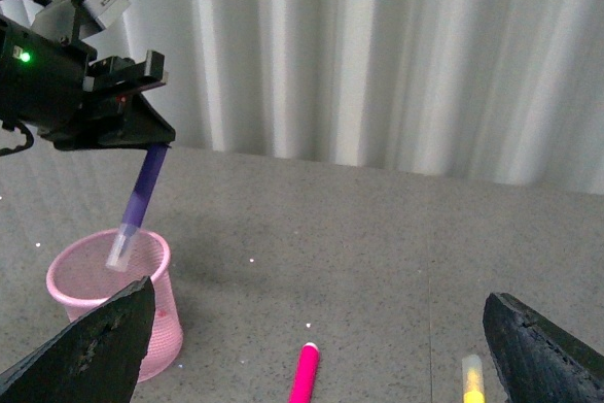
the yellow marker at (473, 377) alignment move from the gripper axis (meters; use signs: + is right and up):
0.141, -0.210
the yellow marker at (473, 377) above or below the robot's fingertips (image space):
below
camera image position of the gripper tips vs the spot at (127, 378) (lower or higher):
higher
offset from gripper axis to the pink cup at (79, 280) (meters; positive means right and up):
-0.177, -0.148
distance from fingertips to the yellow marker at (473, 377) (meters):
0.289
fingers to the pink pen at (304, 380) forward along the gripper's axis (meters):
0.136
